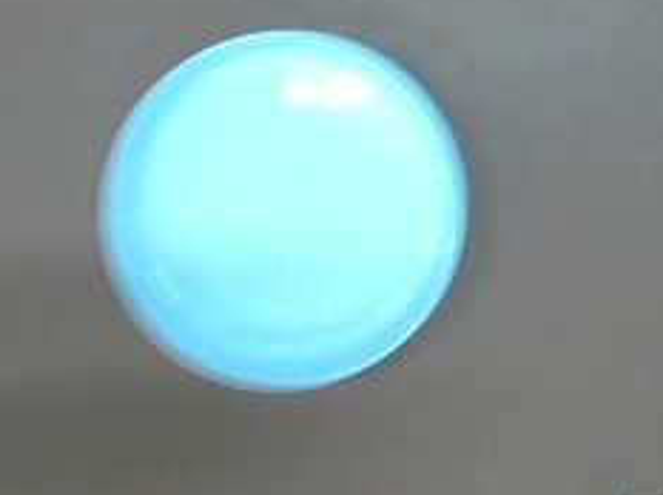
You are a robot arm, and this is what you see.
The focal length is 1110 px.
Query: Planning a pinch grasp: is the plate seen at (283, 206) narrower than the 3.3 inches finger gap? (yes/no)
Result: No.
